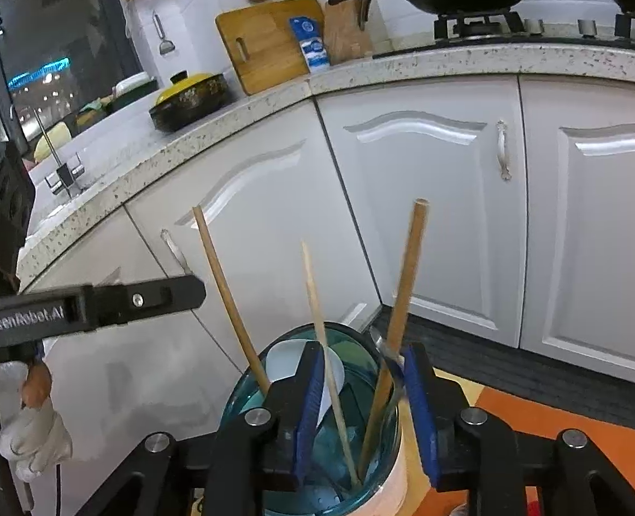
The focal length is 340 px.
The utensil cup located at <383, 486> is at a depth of fifteen centimetres.
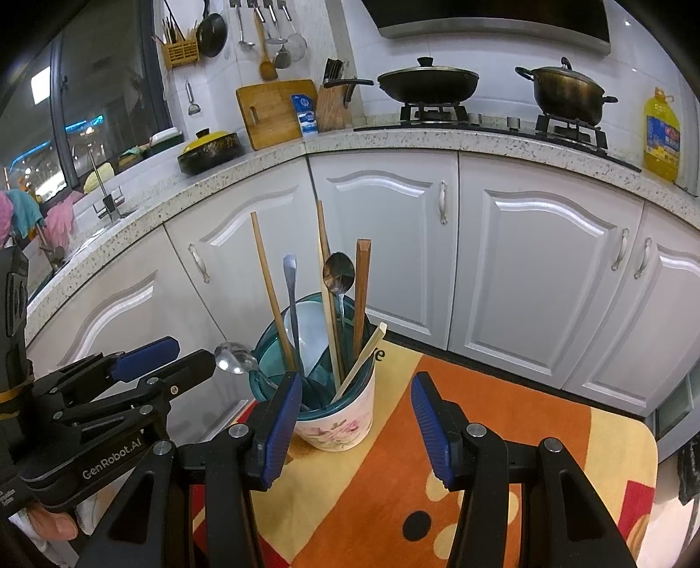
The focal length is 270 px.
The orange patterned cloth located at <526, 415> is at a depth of twenty-six centimetres.
